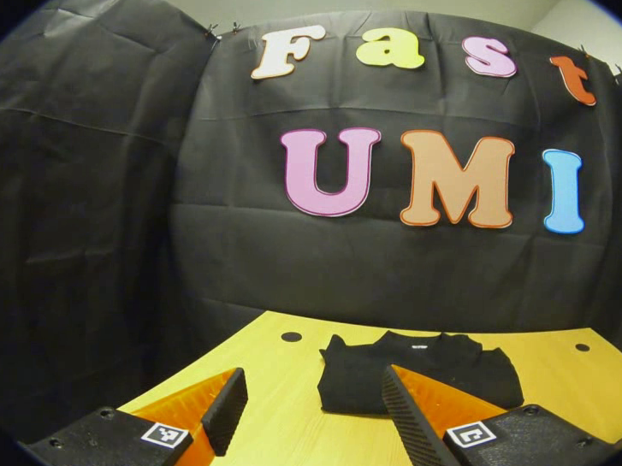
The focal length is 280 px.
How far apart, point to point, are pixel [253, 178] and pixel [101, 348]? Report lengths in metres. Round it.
0.75m
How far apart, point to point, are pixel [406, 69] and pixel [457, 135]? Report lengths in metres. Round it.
0.30m
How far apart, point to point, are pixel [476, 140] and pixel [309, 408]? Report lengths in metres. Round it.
0.84m
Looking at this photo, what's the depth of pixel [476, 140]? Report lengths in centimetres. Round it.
63cm
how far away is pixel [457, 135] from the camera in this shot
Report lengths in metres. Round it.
0.65m
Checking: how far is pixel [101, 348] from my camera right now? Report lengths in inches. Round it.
20in
